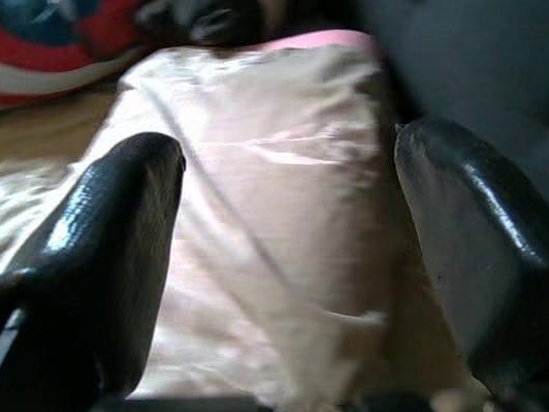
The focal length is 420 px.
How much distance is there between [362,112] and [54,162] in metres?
0.460

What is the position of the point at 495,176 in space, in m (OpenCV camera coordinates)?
(0.036, -0.005, 0.064)

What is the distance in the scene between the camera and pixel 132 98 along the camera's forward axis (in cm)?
52.2

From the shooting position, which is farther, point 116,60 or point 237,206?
point 116,60

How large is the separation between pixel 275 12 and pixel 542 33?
1.289 feet

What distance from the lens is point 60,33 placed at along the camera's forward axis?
0.596m

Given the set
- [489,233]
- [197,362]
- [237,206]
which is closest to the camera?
[489,233]

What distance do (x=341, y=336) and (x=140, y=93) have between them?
15.90 inches

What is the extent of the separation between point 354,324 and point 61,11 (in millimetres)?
596

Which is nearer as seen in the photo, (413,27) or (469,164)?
(469,164)

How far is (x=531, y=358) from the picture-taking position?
0.058 m

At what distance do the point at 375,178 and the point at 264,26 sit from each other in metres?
0.341

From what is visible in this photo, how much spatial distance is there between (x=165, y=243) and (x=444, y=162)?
5.8cm

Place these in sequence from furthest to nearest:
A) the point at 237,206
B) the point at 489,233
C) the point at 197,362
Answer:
1. the point at 237,206
2. the point at 197,362
3. the point at 489,233

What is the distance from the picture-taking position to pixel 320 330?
26.2 cm

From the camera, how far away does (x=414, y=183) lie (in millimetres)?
90

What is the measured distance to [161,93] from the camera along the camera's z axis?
0.508 metres

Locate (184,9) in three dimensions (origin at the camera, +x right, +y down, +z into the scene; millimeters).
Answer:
(-125, -272, 568)

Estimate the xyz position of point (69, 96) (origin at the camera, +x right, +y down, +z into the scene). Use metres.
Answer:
(-0.342, -0.182, 0.690)

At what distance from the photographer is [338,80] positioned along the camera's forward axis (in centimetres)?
44.3

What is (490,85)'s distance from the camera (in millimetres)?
367

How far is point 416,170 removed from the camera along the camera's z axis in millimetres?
87

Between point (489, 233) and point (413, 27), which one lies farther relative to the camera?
point (413, 27)
